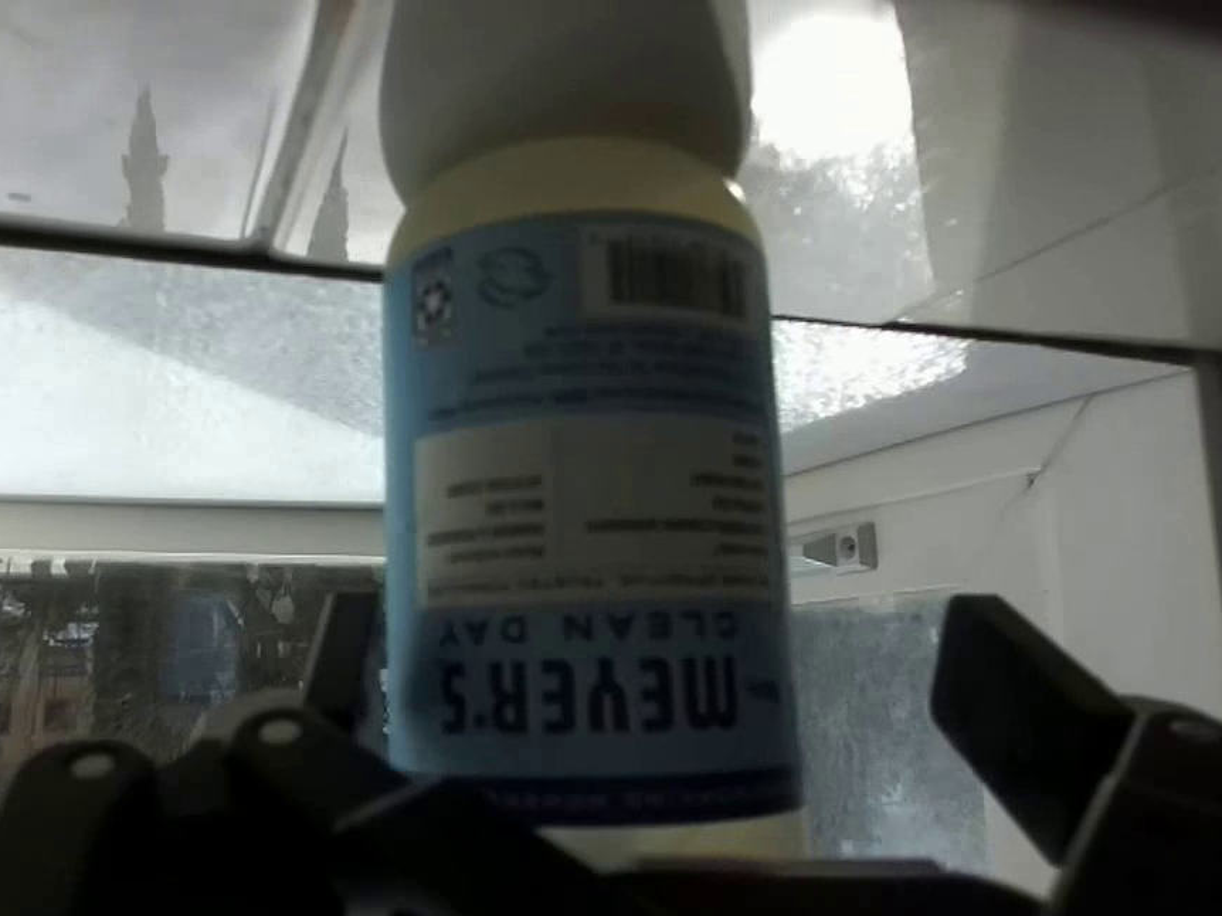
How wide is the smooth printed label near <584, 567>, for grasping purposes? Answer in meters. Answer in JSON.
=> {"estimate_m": 0.059}
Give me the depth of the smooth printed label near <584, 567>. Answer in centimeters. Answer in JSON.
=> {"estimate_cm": 14.0}
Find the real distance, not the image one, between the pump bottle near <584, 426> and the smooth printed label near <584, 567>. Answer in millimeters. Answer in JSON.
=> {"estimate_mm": 20}
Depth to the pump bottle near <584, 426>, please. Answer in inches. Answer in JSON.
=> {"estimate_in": 5.7}
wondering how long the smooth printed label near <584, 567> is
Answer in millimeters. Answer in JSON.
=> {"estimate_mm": 84}
